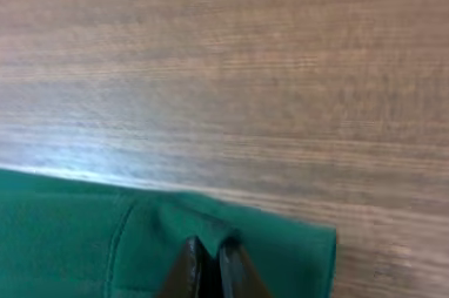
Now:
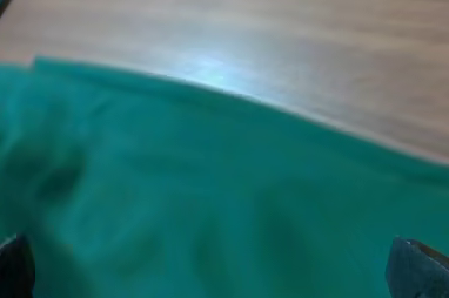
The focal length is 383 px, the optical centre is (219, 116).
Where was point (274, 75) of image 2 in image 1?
[0, 134]
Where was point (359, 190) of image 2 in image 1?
[87, 254]
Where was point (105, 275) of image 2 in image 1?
out of view
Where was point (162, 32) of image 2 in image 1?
out of view
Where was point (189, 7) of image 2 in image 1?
out of view
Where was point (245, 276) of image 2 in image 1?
out of view
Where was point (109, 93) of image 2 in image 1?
out of view
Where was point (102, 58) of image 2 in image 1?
out of view
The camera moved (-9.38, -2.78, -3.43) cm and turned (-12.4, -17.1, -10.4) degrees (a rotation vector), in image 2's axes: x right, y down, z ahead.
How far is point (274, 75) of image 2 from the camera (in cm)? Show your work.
Same point in image 1: (0, 134)
Lens distortion: small
Corrected for the turn = (0, 134) rotated by (12.4, 17.1, 10.4) degrees = (137, 26)
Disparity in x = 137 - 274 = -137 px
Pixels from centre = 137 - 219 = -82 px
Depth = (focal length * move right - pixels from centre * move ahead) / disparity = (383 * (-9.38) - (-82) * (-3.43)) / (-137) = (-3592.54 - 281.26) / (-137) = -3873.8 / (-137) = 28.3 cm
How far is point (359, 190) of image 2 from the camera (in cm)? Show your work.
Same point in image 1: (87, 254)
Lens distortion: small
Corrected for the turn = (87, 254) rotated by (12.4, 17.1, 10.4) degrees = (196, 147)
Disparity in x = 196 - 359 = -163 px
Pixels from centre = 196 - 219 = -23 px
Depth = (focal length * move right - pixels from centre * move ahead) / disparity = (383 * (-9.38) - (-23) * (-3.43)) / (-163) = (-3592.54 - 78.89) / (-163) = -3671.43 / (-163) = 22.5 cm
